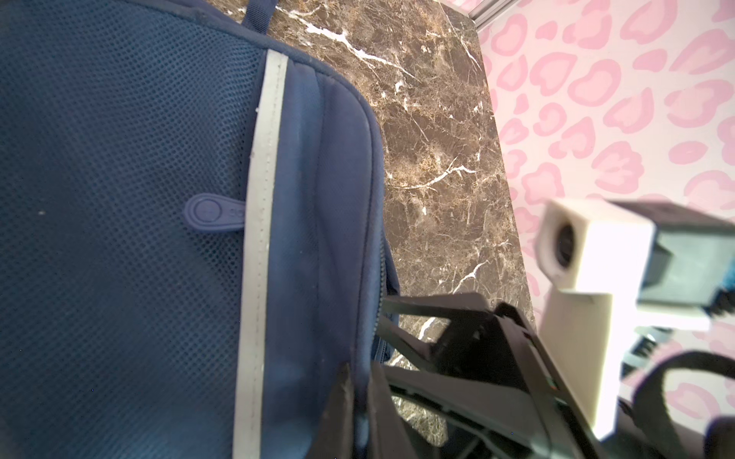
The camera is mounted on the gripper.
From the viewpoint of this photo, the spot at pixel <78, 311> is 0.087 m away.
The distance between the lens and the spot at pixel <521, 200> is 0.601 m.
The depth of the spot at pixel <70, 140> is 0.088 m.
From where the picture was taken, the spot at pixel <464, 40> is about 0.512 m away.
